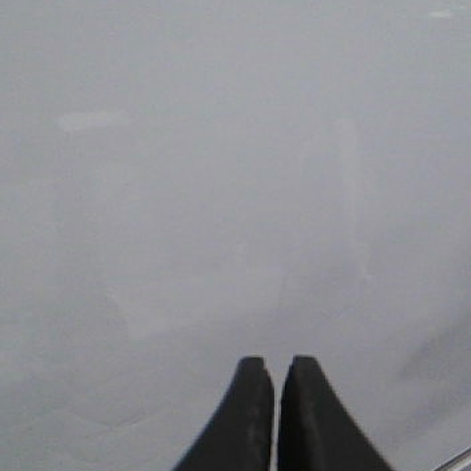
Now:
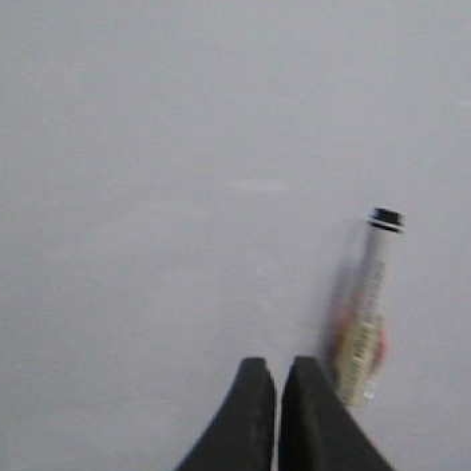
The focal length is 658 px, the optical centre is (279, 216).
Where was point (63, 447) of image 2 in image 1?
out of view
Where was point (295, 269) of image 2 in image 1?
[106, 339]
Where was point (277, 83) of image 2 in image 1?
[43, 110]
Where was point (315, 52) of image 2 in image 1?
[98, 55]
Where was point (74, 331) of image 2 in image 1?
out of view
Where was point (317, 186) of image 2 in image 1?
[125, 234]
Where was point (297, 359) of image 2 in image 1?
on the gripper
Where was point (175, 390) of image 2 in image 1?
out of view
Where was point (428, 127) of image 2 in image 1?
[272, 126]
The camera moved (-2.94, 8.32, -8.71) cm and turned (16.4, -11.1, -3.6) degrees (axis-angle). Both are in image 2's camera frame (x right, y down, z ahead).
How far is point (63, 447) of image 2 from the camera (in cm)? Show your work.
Same point in image 1: out of view, so can't triangulate
Estimated depth ≈ 28.1 cm
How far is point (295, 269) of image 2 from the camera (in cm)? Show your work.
Same point in image 1: (106, 339)
Lens distortion: small
With the camera's turn undone = (106, 339) rotated by (-16.4, 11.1, 3.6) degrees = (214, 535)
Parallax in y = 535 - 269 = 266 px
Pixels from centre = 535 - 216 = 319 px
Depth = (focal length × move down - pixels from centre × move ahead) / parallax = (658 × 8.32 - 319 × (-8.71)) / 266 = (5474.56 - (-2778.49)) / 266 = 8253.05 / 266 = 31.0 cm
